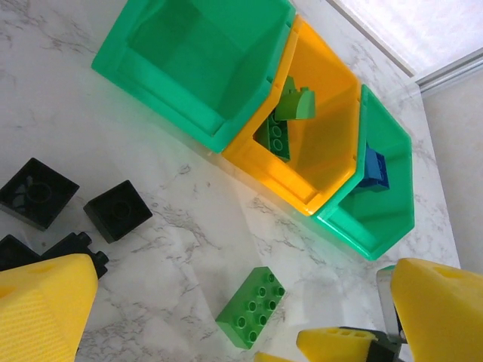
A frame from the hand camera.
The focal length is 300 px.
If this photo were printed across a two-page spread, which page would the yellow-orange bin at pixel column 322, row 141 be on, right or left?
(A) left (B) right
B
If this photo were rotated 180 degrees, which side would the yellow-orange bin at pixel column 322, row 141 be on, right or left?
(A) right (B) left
B
